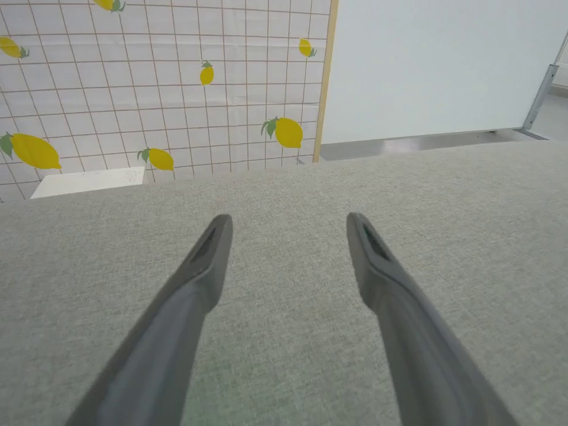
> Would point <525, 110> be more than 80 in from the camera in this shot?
no
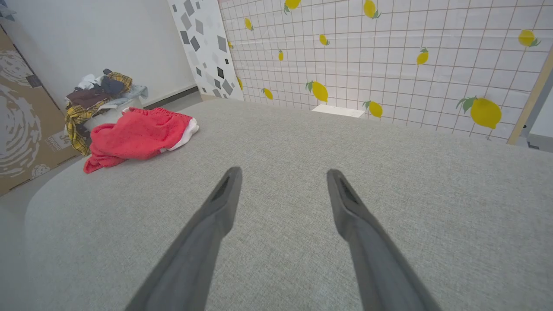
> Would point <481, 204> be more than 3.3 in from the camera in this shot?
yes
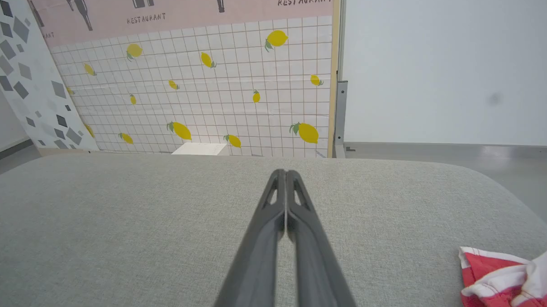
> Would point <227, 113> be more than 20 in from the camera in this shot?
yes
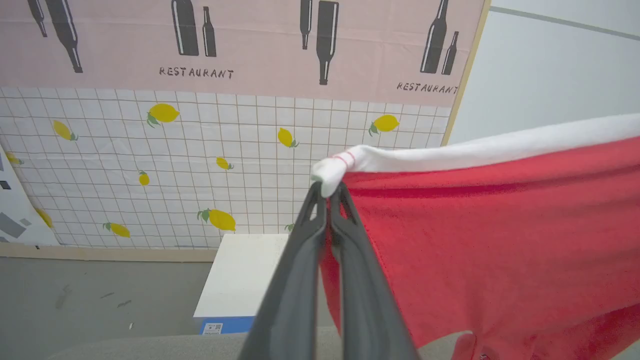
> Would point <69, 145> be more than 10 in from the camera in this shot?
yes
